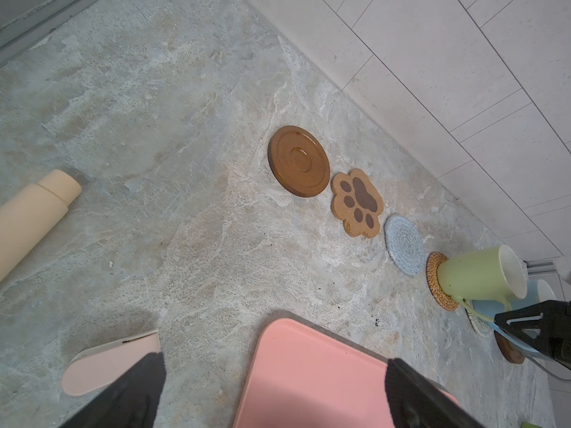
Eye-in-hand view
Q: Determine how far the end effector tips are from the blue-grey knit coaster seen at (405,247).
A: 17 inches
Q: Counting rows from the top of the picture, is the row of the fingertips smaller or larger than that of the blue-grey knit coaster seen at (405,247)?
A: larger
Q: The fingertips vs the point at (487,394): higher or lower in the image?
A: higher
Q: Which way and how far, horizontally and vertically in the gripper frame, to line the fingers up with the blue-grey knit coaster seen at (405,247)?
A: right: 9 inches; down: 6 inches
